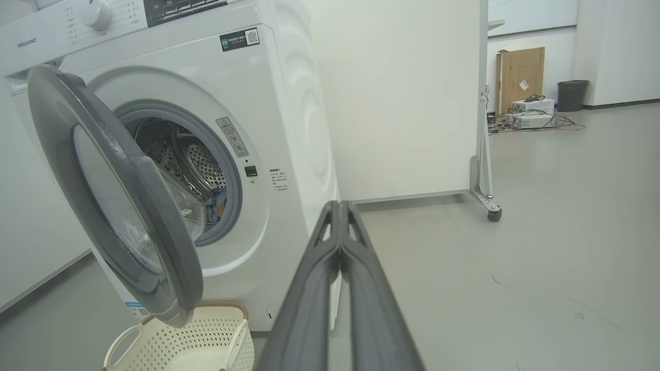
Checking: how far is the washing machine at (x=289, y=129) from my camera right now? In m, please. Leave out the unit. 0.466
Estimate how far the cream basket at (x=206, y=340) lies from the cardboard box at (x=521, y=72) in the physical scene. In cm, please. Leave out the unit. 368.6
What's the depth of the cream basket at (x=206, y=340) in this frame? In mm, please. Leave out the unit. 667
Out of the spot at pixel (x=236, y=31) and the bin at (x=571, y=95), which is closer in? spot at pixel (x=236, y=31)
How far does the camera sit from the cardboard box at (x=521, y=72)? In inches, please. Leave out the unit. 106.6
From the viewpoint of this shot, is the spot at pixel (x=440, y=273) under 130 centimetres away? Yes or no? Yes.
